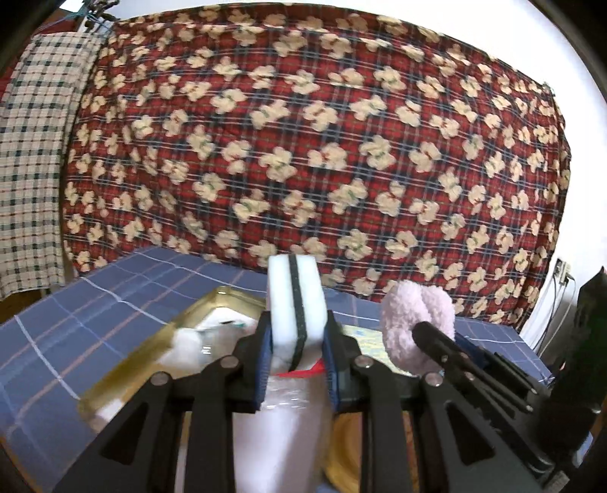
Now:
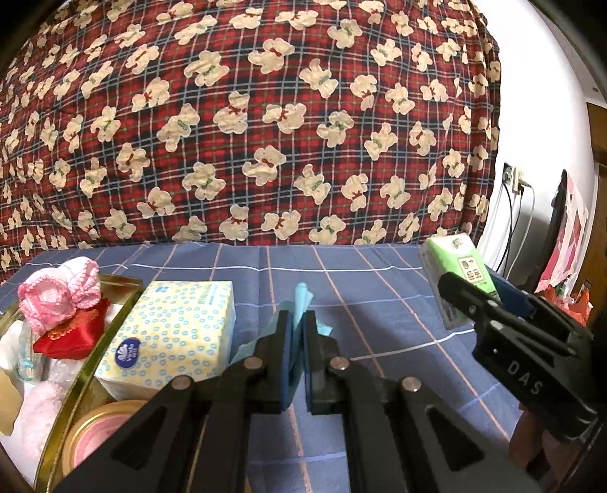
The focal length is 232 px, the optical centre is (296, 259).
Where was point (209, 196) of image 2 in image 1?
[356, 257]
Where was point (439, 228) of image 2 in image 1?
[499, 310]
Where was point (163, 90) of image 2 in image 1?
[340, 157]
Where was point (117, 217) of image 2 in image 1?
[267, 249]
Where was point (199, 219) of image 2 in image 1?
[341, 272]
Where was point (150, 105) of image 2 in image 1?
[327, 167]
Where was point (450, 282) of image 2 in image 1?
moved
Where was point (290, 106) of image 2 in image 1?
[429, 203]
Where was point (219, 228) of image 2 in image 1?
[353, 282]
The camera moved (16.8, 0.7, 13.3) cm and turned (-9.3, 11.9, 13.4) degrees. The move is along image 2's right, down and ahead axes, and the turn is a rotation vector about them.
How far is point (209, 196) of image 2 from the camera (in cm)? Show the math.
Match in image 1: (356, 257)
Lens distortion: too large to triangulate
Depth by eye ≈ 38.2 cm
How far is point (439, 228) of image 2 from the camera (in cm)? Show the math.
Match in image 1: (499, 310)
Lens distortion: too large to triangulate
Depth by eye ≈ 51.6 cm
